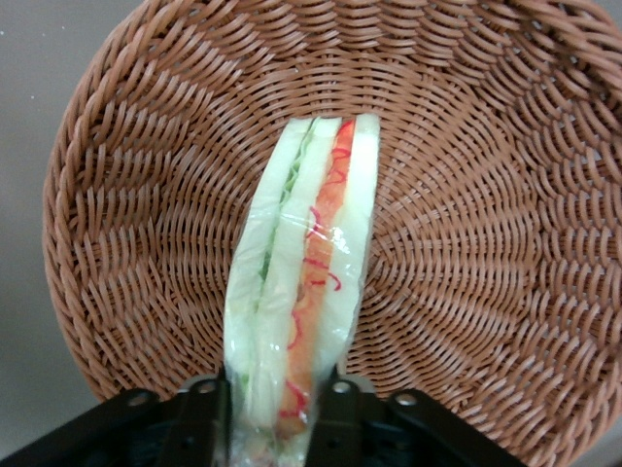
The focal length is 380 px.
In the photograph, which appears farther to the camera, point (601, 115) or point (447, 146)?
point (447, 146)

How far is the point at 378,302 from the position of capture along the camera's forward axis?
0.22 metres

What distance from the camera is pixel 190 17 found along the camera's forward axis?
0.16m

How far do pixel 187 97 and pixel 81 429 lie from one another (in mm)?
153

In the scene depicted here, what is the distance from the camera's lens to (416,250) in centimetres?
21.1

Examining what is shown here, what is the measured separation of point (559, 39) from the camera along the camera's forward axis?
5.93 inches

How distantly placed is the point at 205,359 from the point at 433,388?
0.463ft

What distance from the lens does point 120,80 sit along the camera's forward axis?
16.6 centimetres

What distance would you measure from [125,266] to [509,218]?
212mm

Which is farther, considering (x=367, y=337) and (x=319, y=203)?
(x=367, y=337)

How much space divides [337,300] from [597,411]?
0.14 meters

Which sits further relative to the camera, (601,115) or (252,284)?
(601,115)

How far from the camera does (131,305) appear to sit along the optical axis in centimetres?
21.1

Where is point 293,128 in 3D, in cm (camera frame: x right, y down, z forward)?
(-0.9, -5.0, 17.4)

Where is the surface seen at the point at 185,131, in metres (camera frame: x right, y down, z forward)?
(-0.070, -0.058, 0.205)

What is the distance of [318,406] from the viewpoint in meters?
0.12

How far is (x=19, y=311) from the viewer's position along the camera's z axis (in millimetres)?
250
